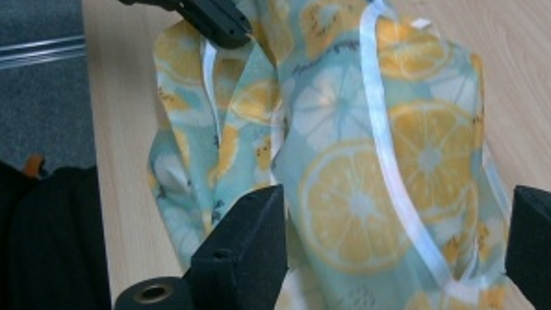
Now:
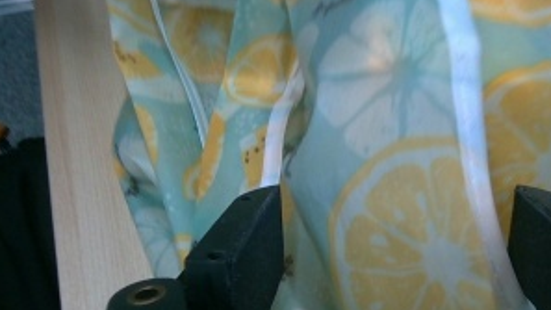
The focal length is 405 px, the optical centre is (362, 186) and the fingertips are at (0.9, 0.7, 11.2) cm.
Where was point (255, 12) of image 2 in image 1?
[260, 63]
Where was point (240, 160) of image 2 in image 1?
[253, 154]
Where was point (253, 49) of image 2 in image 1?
[253, 87]
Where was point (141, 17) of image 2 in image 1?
[178, 74]
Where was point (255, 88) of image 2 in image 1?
[252, 112]
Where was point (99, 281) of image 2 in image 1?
[136, 260]
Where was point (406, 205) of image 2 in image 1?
[340, 176]
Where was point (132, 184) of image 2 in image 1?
[161, 192]
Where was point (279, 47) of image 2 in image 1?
[270, 89]
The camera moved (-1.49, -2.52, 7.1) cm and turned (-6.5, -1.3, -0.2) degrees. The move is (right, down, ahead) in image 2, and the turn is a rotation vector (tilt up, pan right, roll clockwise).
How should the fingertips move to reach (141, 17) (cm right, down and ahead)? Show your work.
Match in image 1: (178, 74)
Lens distortion: small
Without the rotation = (178, 74) rotated by (6.5, 1.3, 0.2) degrees = (183, 23)
Disparity in x = 183 - 141 = 42 px
Pixels from centre = 183 - 362 = -179 px
Depth = (focal length * move right - pixels from centre * move ahead) / disparity = (405 * (-1.49) - (-179) * 7.1) / 42 = (-603.45 - (-1270.9)) / 42 = 667.45 / 42 = 15.9 cm
Right of the camera = (x - centre x) * depth / focal length = (141 - 362) * 15.9 / 405 = -8.7 cm
Down from the camera = (y - centre y) * depth / focal length = (17 - 186) * 15.9 / 405 = -6.6 cm
From the fingertips = (right, down, depth) - fingertips = (-8.7, -6.6, 15.9) - (0.9, 0.7, 11.2) = (-9.6, -7.3, 4.7) cm
Is that point where the fingertips would close? no
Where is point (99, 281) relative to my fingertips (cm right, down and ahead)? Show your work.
Match in image 1: (136, 260)
Lens distortion: small
Without the rotation = (136, 260) rotated by (6.5, 1.3, 0.2) degrees = (151, 212)
Disparity in y = 212 - 281 = -69 px
Pixels from centre = 212 - 186 = 26 px
Depth = (focal length * move down - pixels from centre * move ahead) / disparity = (405 * (-2.52) - 26 * 7.1) / (-69) = (-1020.6 - 184.6) / (-69) = -1205.2 / (-69) = 17.5 cm
Right of the camera: about -11.6 cm
Down from the camera: about 4.1 cm
From the fingertips = (right, down, depth) - fingertips = (-11.6, 4.1, 17.5) - (0.9, 0.7, 11.2) = (-12.5, 3.4, 6.3) cm
Is that point where the fingertips would close? no
